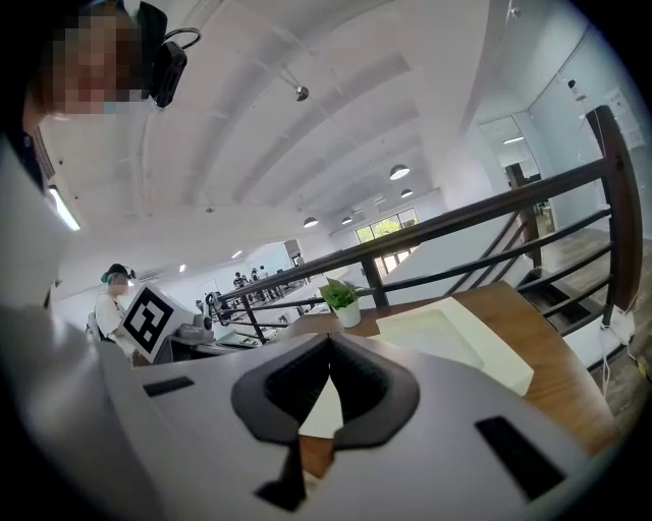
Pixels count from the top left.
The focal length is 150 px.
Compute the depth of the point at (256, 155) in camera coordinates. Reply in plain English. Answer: From the lens, the point at (256, 155) is about 285.0 centimeters away.
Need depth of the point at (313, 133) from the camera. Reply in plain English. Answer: In camera coordinates, the point at (313, 133) has a depth of 283.6 centimeters.
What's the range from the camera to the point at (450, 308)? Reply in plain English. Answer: From the viewpoint of this photo, the point at (450, 308) is 32.7 centimeters away.
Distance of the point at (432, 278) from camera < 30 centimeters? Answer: no
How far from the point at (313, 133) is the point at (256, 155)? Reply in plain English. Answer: In the real scene, the point at (256, 155) and the point at (313, 133) are separated by 134.1 centimeters, point to point.
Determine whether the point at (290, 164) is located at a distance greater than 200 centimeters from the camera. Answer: yes
